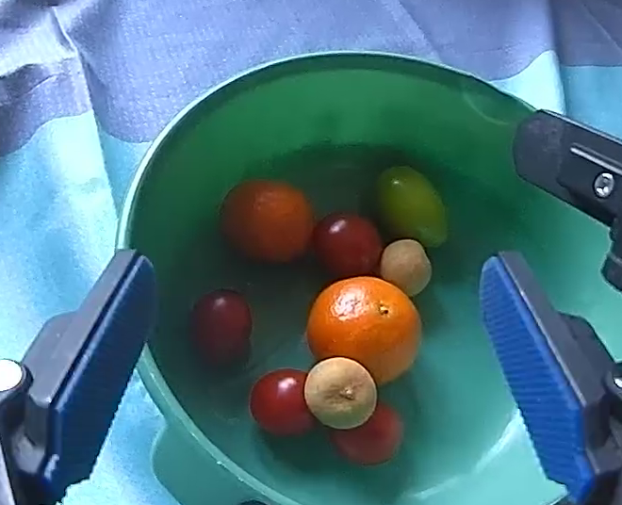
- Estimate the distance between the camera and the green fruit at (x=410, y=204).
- 10.7 inches
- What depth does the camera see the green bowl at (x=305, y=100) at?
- 10.0 inches
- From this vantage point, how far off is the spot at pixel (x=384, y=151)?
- 11.3 inches
